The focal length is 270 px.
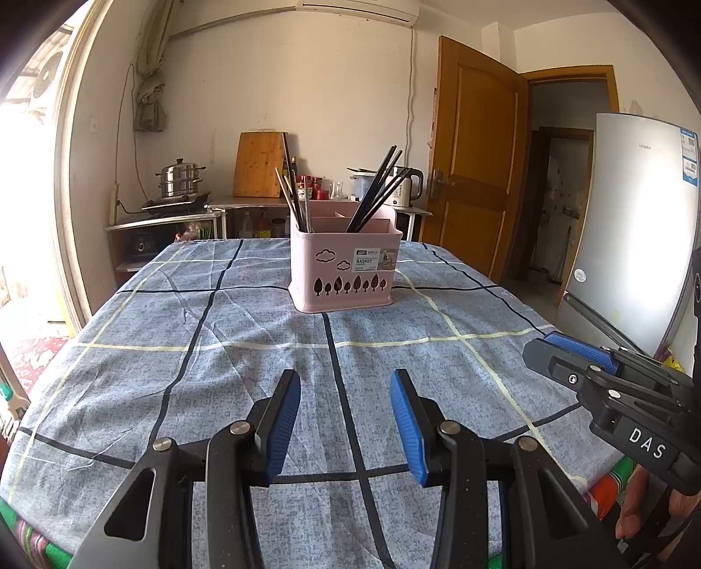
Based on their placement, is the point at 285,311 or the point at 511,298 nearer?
the point at 285,311

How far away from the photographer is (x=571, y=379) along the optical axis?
9.9 centimetres

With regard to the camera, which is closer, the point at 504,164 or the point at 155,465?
the point at 155,465

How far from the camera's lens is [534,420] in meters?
0.203

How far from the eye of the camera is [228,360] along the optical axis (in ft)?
0.836

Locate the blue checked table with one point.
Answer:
(219,350)

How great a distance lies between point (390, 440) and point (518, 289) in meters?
3.022

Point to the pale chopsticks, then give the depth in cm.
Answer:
[295, 204], 31.8 cm

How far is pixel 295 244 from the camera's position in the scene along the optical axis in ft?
1.176

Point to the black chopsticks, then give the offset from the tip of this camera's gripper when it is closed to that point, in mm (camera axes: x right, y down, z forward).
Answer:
(375, 193), offset (35, -176, 184)

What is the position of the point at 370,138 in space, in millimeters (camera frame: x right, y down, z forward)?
(152, -1121, 1542)

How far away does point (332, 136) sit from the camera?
4.914 ft

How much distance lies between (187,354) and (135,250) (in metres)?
1.487

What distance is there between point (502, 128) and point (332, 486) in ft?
6.627

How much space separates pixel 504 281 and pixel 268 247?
2.858m

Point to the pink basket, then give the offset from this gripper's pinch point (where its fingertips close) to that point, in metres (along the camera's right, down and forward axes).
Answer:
[345, 263], offset (-0.003, -0.092, 0.223)

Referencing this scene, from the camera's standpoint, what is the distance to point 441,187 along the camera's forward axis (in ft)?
4.708

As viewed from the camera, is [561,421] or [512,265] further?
[512,265]

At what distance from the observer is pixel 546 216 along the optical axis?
266.2 centimetres

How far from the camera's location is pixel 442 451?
6.8 centimetres

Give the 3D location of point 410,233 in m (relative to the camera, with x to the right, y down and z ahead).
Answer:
(0.348, -0.406, 1.432)
